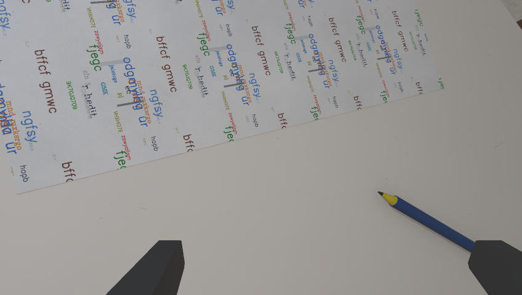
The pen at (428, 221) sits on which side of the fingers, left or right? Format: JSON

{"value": "right"}

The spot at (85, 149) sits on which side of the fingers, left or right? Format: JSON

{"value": "left"}

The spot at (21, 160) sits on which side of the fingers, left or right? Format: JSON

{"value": "left"}

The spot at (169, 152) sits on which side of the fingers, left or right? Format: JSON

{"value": "left"}

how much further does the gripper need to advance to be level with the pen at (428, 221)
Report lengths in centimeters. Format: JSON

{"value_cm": 9.7}

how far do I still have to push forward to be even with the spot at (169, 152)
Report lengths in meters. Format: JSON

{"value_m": 0.079}

